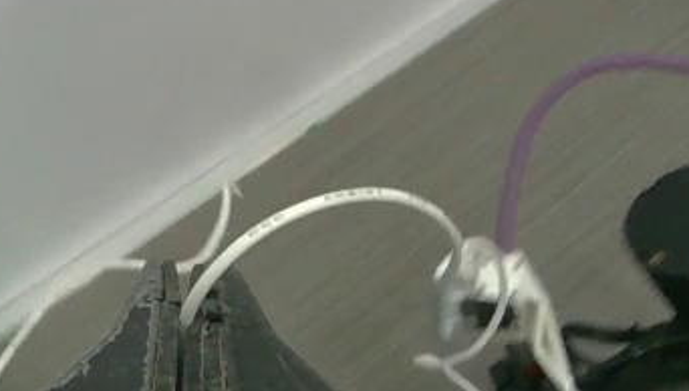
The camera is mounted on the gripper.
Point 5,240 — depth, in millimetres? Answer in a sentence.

The range from the camera to point 5,240 is 690 mm.

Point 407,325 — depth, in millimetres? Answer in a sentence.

The range from the camera to point 407,325 is 709 mm.

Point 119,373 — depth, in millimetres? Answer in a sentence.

The range from the camera to point 119,373 is 90 mm.

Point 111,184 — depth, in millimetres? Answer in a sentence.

The range from the camera to point 111,184 is 734 mm.

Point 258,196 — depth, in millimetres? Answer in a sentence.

The range from the camera to point 258,196 is 784 mm.

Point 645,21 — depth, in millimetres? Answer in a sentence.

The range from the camera to point 645,21 is 878 mm.

